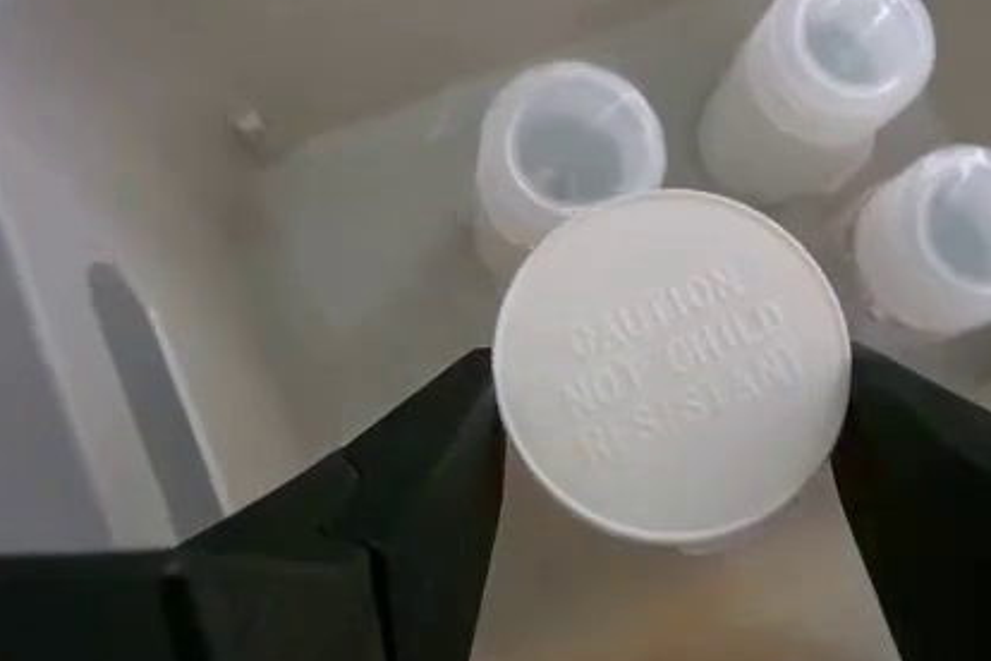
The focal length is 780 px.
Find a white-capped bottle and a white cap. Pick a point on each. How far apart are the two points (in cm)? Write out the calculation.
White-capped bottle: at (831, 68), depth ≈ 13.9 cm
White cap: at (671, 338), depth ≈ 9.5 cm
Gap in the image plane ≈ 5.4 cm
Depth gap = 13.9 − 9.5 = 4.4 cm
Straight-line distance = √(gap in the image plane² + depth gap²) = √(5.4² + 4.4²) = 7.0 cm
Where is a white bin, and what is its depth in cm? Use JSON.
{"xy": [223, 113], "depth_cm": 15.5}
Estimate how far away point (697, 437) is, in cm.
9.1
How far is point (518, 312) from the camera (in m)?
0.095
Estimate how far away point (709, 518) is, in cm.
8.9
